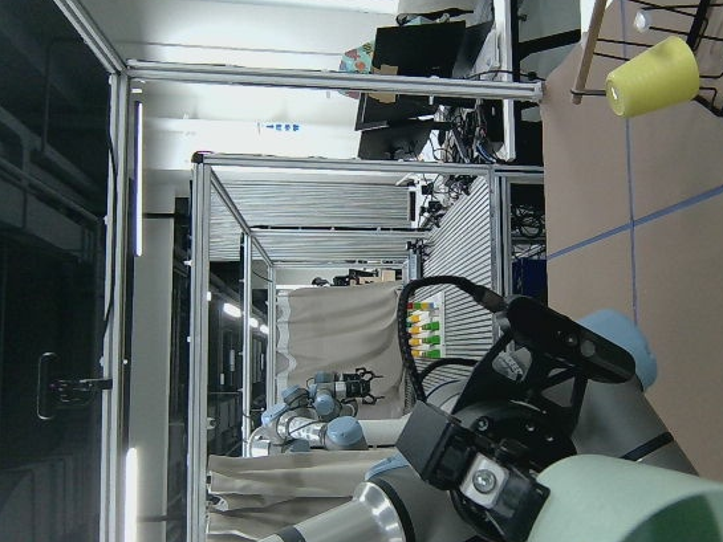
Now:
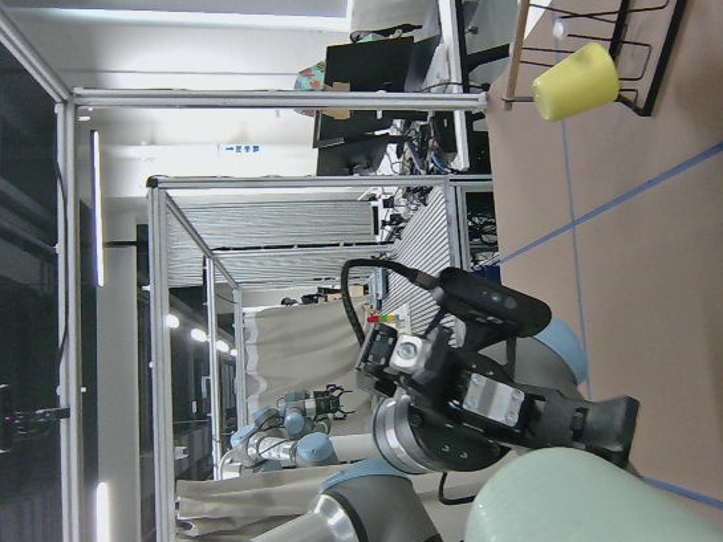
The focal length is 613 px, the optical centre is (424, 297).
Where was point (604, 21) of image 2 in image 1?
[685, 15]
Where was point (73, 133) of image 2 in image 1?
[125, 105]
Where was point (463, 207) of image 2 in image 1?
[507, 198]
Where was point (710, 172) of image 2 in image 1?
out of view
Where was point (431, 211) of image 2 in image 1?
[473, 201]
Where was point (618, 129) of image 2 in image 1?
[691, 128]
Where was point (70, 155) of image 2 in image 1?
[122, 127]
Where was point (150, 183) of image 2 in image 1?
[196, 158]
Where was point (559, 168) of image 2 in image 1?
[619, 166]
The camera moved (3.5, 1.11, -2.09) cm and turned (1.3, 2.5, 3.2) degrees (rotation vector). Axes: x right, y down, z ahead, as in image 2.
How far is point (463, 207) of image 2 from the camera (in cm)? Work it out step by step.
Same point in image 1: (507, 198)
Lens distortion: small
Corrected for the turn = (507, 198) rotated by (-1.3, -2.5, -3.2) degrees = (474, 209)
Parallax in x = 474 - 463 = 11 px
Pixels from centre = 474 - 424 = 50 px
Depth = (focal length · move right - pixels from centre · move ahead) / parallax = (613 · 3.5 - 50 · (-2.09)) / 11 = (2145.5 - (-104.5)) / 11 = 2250 / 11 = 204.5 cm
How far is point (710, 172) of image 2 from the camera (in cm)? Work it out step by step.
Same point in image 1: out of view, so can't triangulate
Depth ≈ 68.9 cm
